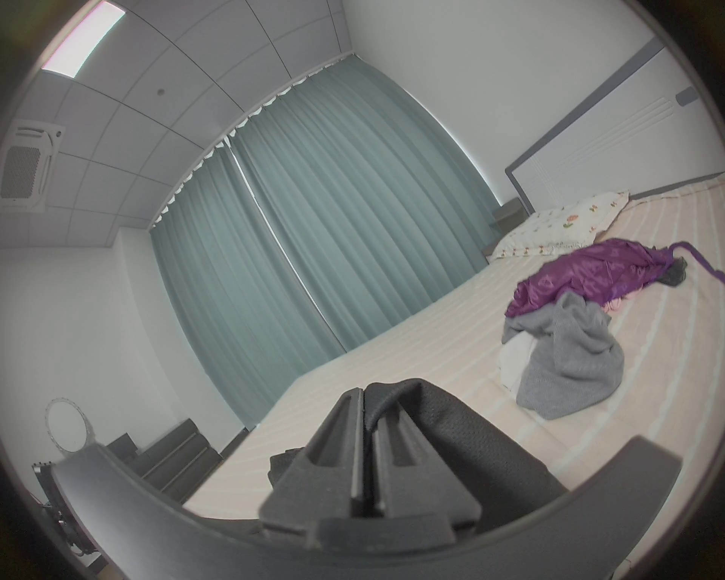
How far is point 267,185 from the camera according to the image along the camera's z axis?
1.491 metres

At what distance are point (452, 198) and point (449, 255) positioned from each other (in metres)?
0.462

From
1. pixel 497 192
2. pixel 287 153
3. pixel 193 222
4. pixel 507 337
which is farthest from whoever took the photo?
pixel 193 222

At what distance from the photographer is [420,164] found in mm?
1351

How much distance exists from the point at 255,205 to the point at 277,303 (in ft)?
2.924

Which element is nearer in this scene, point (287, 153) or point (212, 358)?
point (287, 153)

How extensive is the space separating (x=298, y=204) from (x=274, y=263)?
0.520 meters

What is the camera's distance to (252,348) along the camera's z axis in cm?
164.9

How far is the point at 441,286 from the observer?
1.407m

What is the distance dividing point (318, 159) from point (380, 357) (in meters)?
1.563

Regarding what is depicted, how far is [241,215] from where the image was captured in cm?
154.1

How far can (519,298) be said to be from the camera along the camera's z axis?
0.343m

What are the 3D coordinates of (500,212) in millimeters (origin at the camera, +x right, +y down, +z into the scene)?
(1069, -601, 1261)

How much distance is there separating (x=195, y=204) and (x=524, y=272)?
2.762 meters

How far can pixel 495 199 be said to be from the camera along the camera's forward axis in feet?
4.227

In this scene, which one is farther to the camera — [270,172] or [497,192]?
[270,172]

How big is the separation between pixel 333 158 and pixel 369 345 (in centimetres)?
145.4

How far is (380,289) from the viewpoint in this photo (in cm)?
146.1

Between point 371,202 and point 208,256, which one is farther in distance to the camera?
point 208,256

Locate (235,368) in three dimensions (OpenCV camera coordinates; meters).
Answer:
(-1.292, 0.794, 1.698)

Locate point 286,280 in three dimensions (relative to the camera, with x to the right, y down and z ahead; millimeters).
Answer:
(-619, -80, 1540)

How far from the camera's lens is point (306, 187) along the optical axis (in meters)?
1.454

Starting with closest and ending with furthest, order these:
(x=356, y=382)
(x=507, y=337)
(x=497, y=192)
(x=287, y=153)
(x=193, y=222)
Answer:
(x=507, y=337)
(x=356, y=382)
(x=497, y=192)
(x=287, y=153)
(x=193, y=222)
